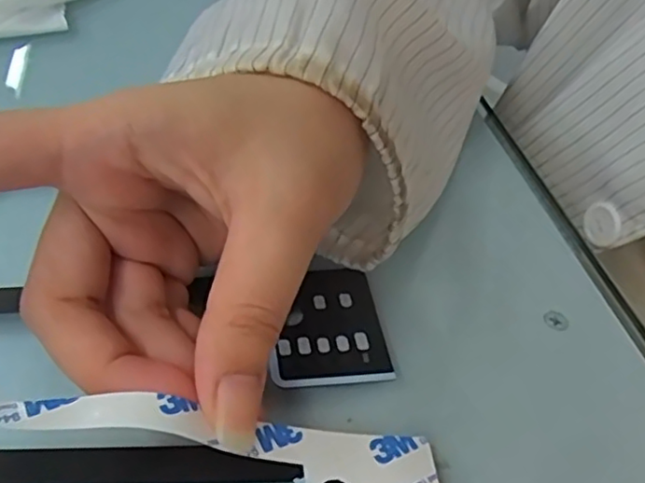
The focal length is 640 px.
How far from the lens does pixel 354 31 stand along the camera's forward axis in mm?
185

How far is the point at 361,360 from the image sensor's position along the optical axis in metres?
0.20

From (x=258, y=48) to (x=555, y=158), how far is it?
153 millimetres

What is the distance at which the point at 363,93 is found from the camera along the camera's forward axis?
179 mm

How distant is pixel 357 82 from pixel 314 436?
0.317 feet

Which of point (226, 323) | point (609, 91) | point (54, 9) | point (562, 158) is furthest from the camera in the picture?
point (54, 9)

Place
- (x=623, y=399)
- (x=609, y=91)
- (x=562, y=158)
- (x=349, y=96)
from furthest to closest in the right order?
(x=562, y=158) → (x=609, y=91) → (x=623, y=399) → (x=349, y=96)

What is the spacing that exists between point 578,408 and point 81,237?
170 millimetres

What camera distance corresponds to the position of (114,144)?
0.506 ft

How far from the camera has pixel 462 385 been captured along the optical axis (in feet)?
0.76

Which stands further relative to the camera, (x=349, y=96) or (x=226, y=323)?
(x=349, y=96)

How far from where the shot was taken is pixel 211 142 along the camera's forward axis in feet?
0.53

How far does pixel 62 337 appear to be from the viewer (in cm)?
15.6

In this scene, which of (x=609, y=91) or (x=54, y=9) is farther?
(x=54, y=9)

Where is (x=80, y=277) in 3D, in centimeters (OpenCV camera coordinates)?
(-6.4, 1.0, 16.3)

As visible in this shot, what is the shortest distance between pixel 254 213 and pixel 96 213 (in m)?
0.04

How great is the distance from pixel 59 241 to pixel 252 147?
57mm

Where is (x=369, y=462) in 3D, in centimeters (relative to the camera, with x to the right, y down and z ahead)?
(1.2, 5.8, 16.9)

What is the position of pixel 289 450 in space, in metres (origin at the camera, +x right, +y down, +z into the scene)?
(-0.009, 0.053, 0.162)

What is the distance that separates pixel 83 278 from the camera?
16.3cm

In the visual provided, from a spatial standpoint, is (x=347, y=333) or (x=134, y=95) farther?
(x=347, y=333)

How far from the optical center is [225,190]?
0.536 feet
